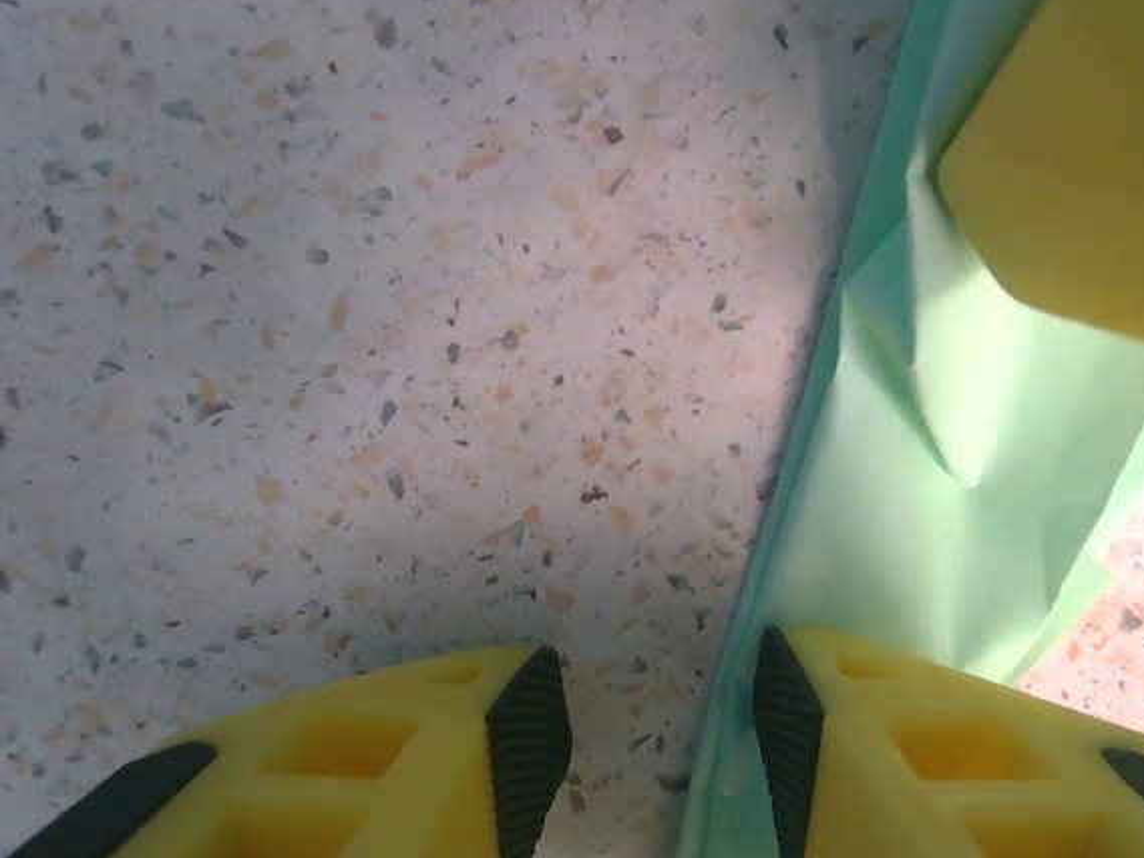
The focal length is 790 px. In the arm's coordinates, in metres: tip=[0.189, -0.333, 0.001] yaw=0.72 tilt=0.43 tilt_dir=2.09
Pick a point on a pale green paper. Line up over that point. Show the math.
Pale green paper: at (980, 437)
Spot straight below the gripper: (653, 663)
Offset right in the picture ~ 0.037 m
Offset up in the picture ~ 0.027 m
Picture right, in the arm's axes = (cos(yaw), sin(yaw)) = (cos(0.72), sin(0.72)) = (0.752, 0.659)
Picture up, in the arm's axes = (-sin(yaw), cos(yaw)) = (-0.659, 0.752)
Move = offset right * picture right + offset up * picture up = 0.037 * (0.752, 0.659) + 0.027 * (-0.659, 0.752) = (0.010, 0.045) m
Target = tip + move = (0.189, -0.333) + (0.010, 0.045) = (0.199, -0.288) m
Length of the move = sqrt(0.010**2 + 0.045**2) = 0.046 m
Lined up already (within 0.02 m)? 0.046 >= 0.02, so no
